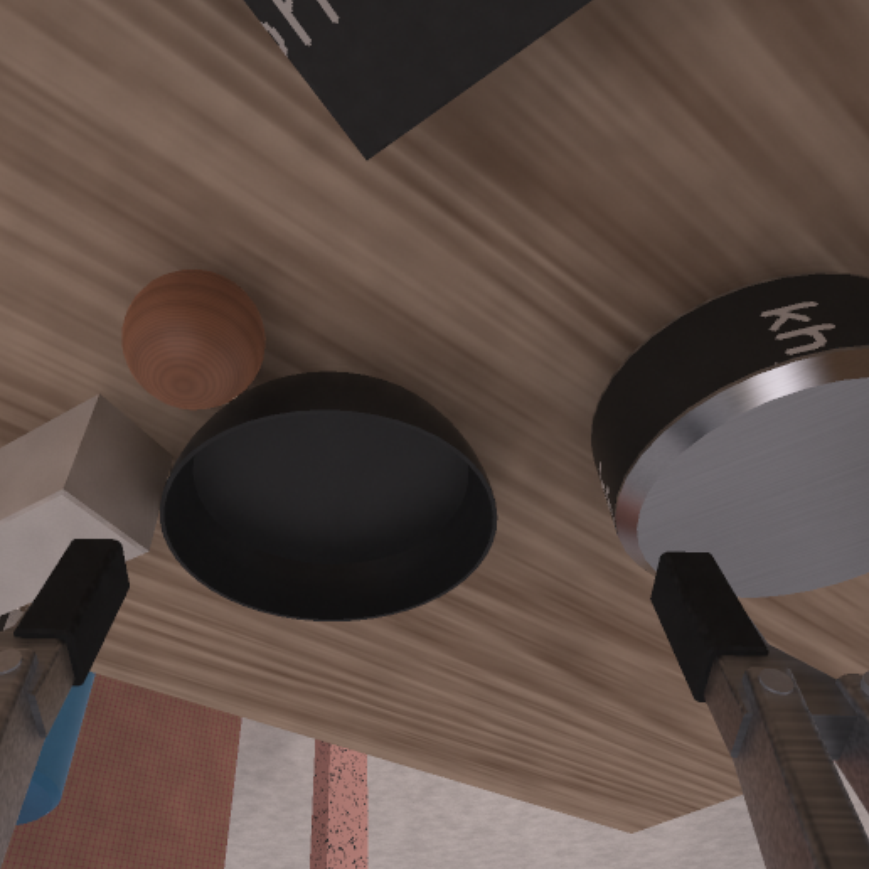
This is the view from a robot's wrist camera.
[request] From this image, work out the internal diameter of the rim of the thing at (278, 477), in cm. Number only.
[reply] 9
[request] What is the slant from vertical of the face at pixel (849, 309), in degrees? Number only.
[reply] 0
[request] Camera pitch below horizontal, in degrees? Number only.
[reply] 45
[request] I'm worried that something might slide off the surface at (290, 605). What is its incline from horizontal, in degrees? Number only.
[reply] 83
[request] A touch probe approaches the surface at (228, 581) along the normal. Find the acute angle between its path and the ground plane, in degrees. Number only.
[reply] 8
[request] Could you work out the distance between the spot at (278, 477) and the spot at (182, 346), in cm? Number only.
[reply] 7
